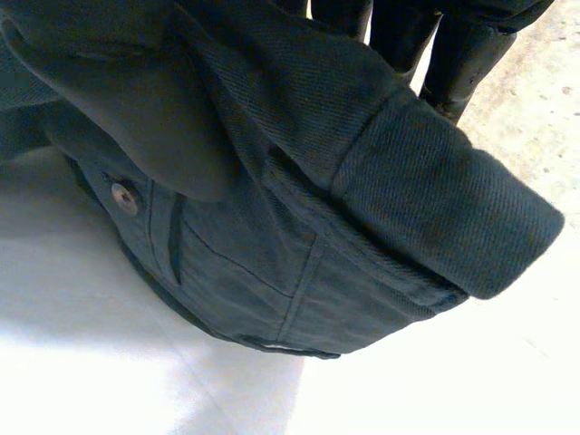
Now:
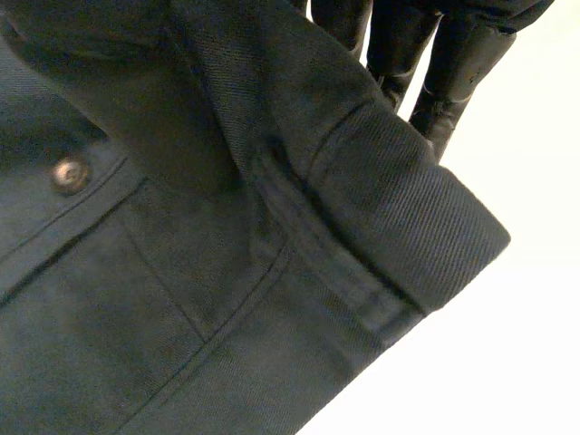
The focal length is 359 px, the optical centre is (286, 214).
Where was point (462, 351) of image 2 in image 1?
[480, 399]
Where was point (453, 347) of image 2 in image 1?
[471, 396]
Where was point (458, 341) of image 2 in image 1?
[473, 389]
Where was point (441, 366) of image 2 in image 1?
[466, 417]
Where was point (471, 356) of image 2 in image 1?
[489, 403]
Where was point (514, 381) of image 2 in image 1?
[535, 422]
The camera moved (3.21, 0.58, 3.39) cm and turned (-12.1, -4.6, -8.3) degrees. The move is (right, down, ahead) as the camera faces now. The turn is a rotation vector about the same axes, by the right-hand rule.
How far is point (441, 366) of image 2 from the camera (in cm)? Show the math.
Same point in image 1: (466, 417)
Lens distortion: small
With the camera's turn undone = (466, 417) rotated by (12.1, 4.6, 8.3) degrees = (459, 356)
Parallax in x = 459 - 441 = 18 px
Pixels from centre = 459 - 286 = 173 px
Depth = (focal length × move right - pixels from centre × move ahead) / parallax = (359 × 3.21 - 173 × 3.39) / 18 = (1152.39 - 586.47) / 18 = 565.92 / 18 = 31.4 cm
